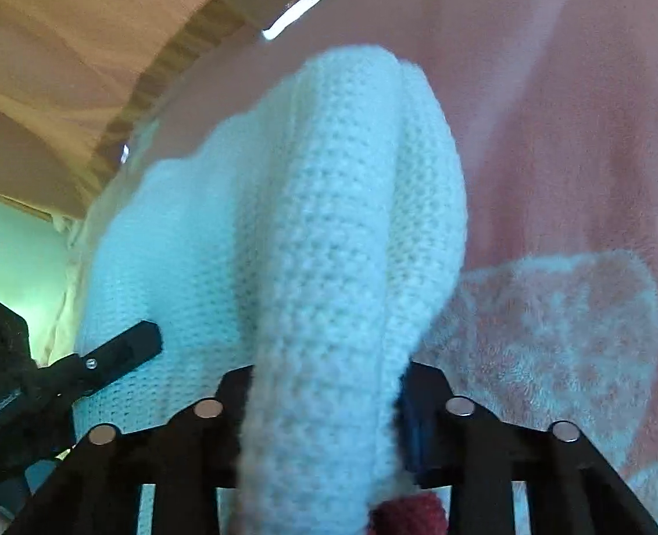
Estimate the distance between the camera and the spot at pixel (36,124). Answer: Approximately 44.0 cm.
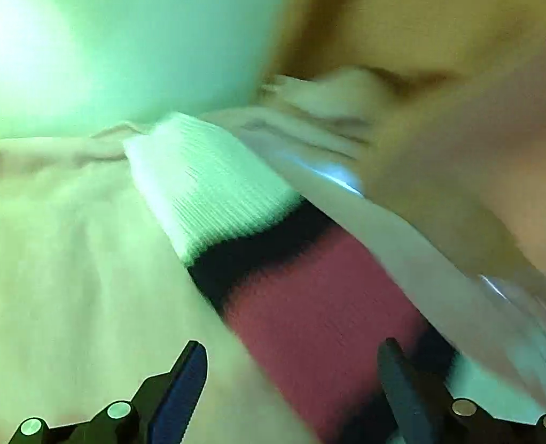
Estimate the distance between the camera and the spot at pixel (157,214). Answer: Approximately 23.3 cm.
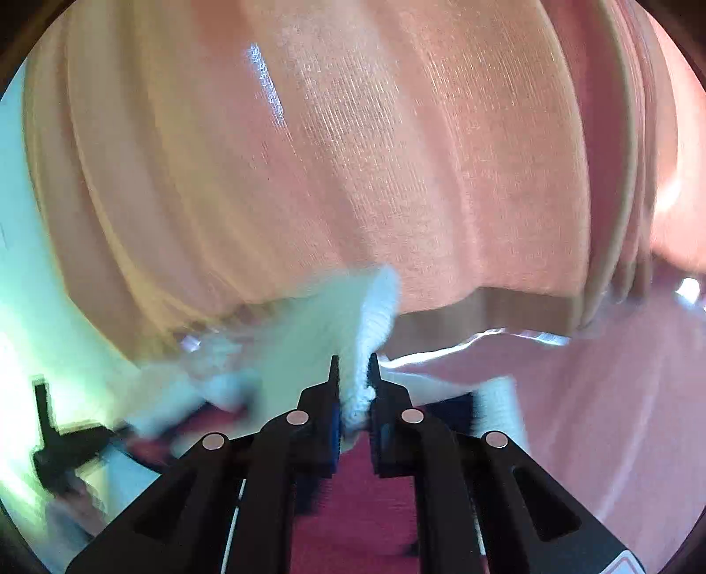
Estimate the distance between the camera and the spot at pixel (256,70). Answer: Approximately 19.6 cm.
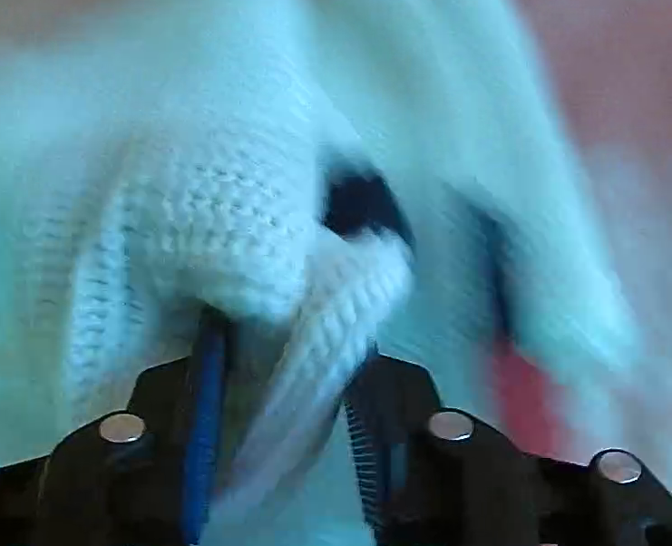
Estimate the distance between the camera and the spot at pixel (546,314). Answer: Approximately 15.0 cm.
